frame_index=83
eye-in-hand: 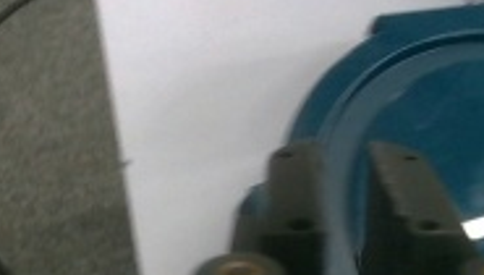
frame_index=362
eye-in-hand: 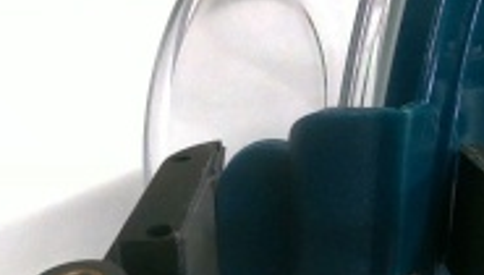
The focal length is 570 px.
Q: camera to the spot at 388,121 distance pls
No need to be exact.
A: About 0.09 m from the camera.
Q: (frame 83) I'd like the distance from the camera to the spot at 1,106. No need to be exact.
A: It's 1.09 m away.
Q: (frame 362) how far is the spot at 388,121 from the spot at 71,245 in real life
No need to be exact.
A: I'd say 0.13 m.
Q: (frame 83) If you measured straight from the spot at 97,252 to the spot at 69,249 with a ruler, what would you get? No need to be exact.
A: Looks like 0.05 m.
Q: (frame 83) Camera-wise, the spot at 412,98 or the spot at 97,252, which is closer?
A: The spot at 412,98 is nearer.
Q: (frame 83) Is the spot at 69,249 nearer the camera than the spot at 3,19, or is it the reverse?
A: The spot at 69,249 is closest.
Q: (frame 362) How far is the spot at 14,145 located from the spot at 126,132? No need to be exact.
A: The distance is about 0.05 m.
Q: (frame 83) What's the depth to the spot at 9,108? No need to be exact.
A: The depth is 1.09 m.
